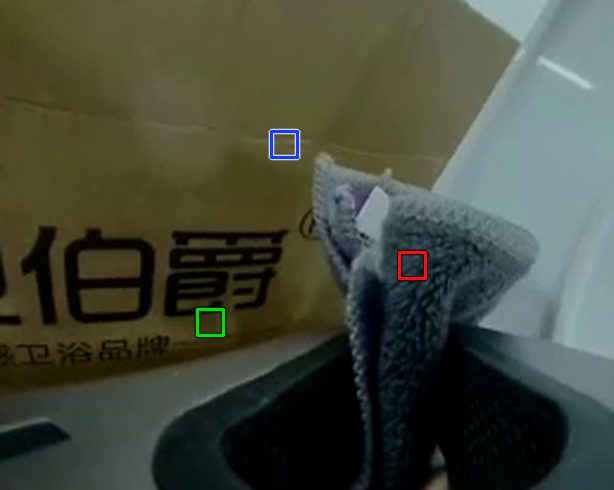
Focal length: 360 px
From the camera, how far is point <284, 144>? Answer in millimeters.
approx. 215 mm

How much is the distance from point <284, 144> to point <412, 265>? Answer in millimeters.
approx. 149 mm

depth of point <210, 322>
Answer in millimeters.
approx. 286 mm

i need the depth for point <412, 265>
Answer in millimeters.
approx. 88 mm

